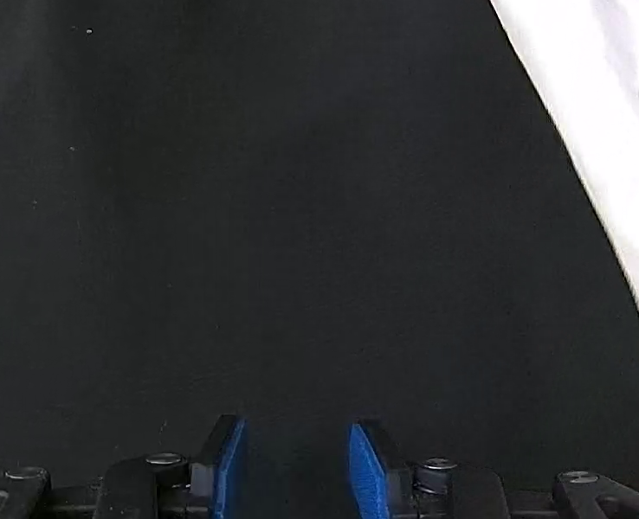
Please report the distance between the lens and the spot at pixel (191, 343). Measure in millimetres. about 199 mm
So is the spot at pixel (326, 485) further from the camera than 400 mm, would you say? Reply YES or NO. NO
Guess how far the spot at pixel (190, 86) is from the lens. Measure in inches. about 9.3 in
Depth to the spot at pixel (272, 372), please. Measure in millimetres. about 195 mm
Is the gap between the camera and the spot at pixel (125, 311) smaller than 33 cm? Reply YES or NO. YES
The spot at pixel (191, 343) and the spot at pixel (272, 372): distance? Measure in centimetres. about 2.7 cm
